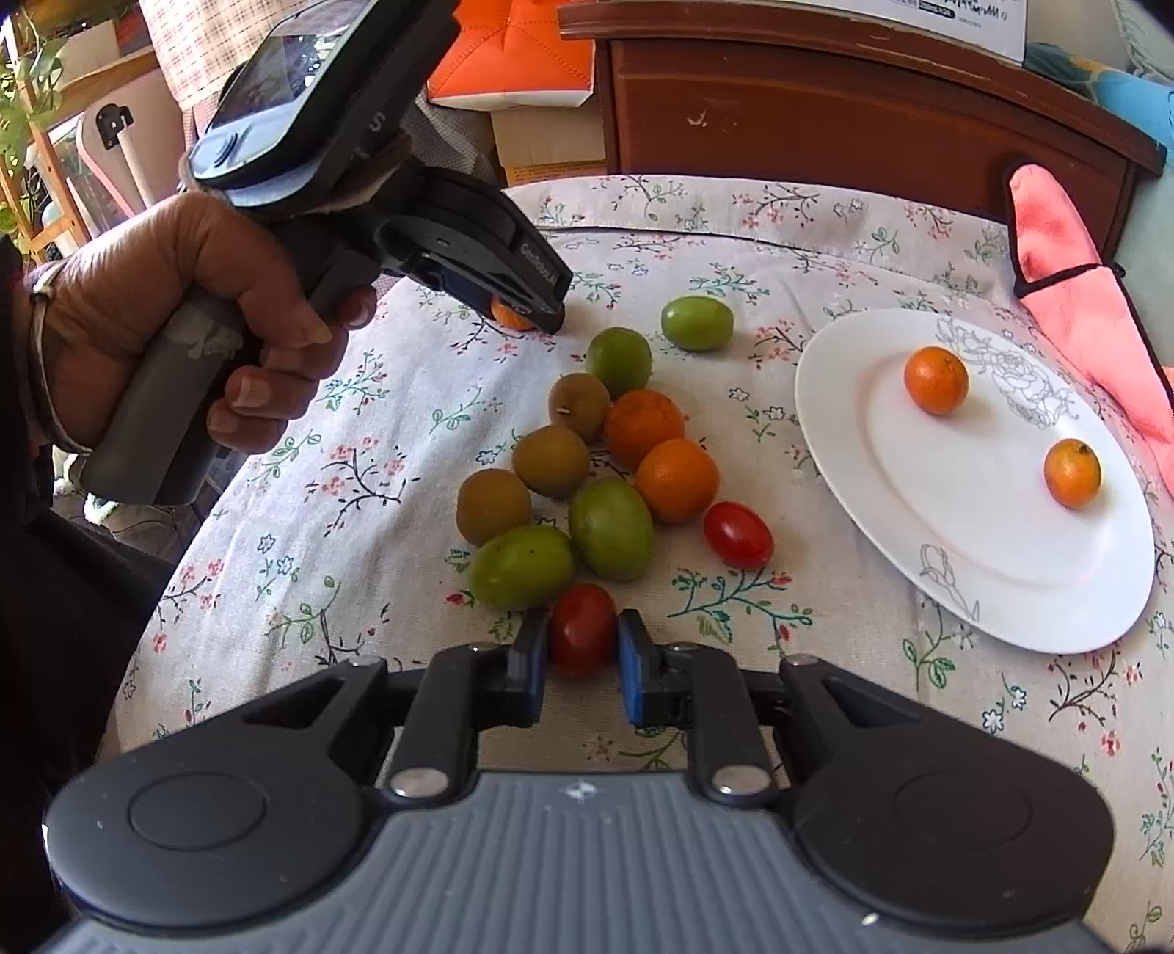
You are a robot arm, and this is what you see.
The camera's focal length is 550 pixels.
<question>How long is it, the red cherry tomato seen at (739,538)? [m]</question>
<answer>About 0.028 meters</answer>
<question>Could a parallel gripper set to 0.049 meters close around the green fruit seen at (613,534)? Return a boolean.</question>
<answer>True</answer>
<question>Estimate the red cherry tomato seen at (739,538)'s real width, not how big it looks in the image. [m]</question>
<answer>About 0.019 meters</answer>
